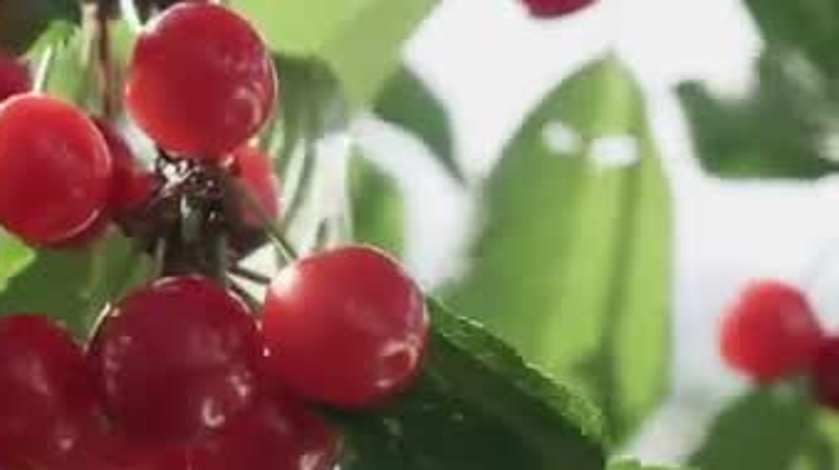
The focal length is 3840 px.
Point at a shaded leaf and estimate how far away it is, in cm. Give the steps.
Location: (580, 248)
Opposite edges: (575, 75), (615, 441)
Size in the image = √((615 - 575)² + (441 - 75)²) = 368 px
True size ≈ 6.0 cm
Depth = focal length · true size / size in the image = 3840 · 6.0 / 368 = 62.6 cm
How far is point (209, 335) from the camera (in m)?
0.429
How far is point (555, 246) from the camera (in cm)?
63.0
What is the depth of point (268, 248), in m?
0.483
